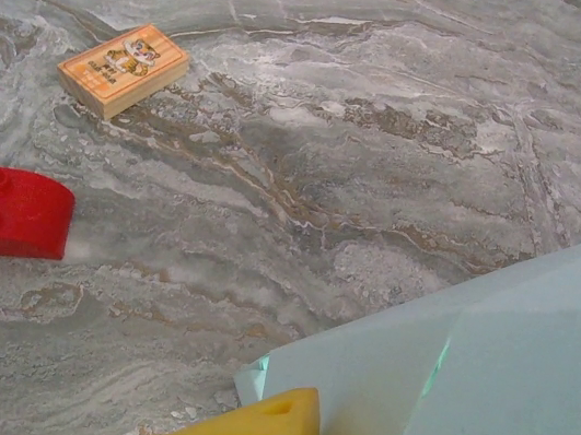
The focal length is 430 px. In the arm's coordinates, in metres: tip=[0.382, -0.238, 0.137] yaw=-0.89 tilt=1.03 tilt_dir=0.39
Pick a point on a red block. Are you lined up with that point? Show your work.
Red block: at (35, 206)
Spot straight below the gripper: (359, 412)
Offset right in the picture: about -0.103 m
Offset up in the picture: about 0.087 m
Picture right, in the arm's axes = (cos(yaw), sin(yaw)) = (cos(-0.89), sin(-0.89)) = (0.629, -0.777)
Picture up, in the arm's axes = (-sin(yaw), cos(yaw)) = (0.777, 0.629)
Move = offset right * picture right + offset up * picture up = -0.103 * (0.629, -0.777) + 0.087 * (0.777, 0.629) = (0.003, 0.135) m
Goal = tip + move = (0.382, -0.238) + (0.003, 0.135) = (0.385, -0.103) m
Length of the move = sqrt(0.003^2 + 0.135^2) = 0.135 m
Lined up (within 0.02 m)? 0.135 >= 0.02, so no
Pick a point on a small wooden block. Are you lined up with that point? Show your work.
Small wooden block: at (123, 70)
Spot straight below the gripper: (359, 412)
Offset right in the picture: about -0.092 m
Offset up in the picture: about 0.176 m
Picture right, in the arm's axes = (cos(yaw), sin(yaw)) = (cos(-0.89), sin(-0.89)) = (0.629, -0.777)
Picture up, in the arm's axes = (-sin(yaw), cos(yaw)) = (0.777, 0.629)
Move = offset right * picture right + offset up * picture up = -0.092 * (0.629, -0.777) + 0.176 * (0.777, 0.629) = (0.079, 0.182) m
Goal = tip + move = (0.382, -0.238) + (0.079, 0.182) = (0.461, -0.056) m
Length of the move = sqrt(0.079^2 + 0.182^2) = 0.198 m
Lined up (within 0.02 m)? 0.198 >= 0.02, so no
